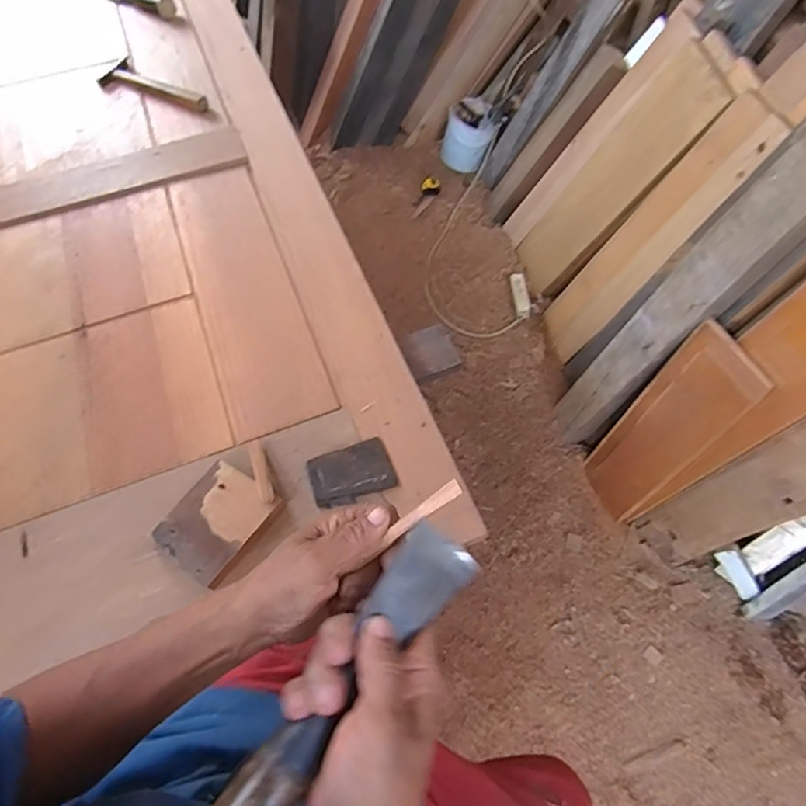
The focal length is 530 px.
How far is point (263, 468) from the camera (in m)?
0.689
